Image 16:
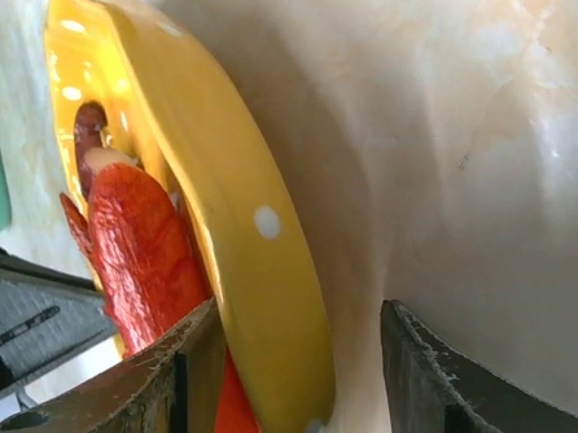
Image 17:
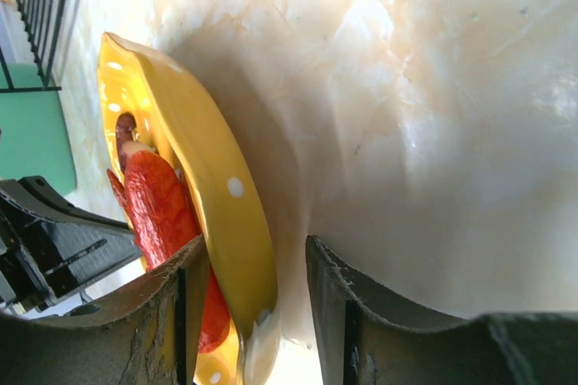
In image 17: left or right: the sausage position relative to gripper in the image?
left
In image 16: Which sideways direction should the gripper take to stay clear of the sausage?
right
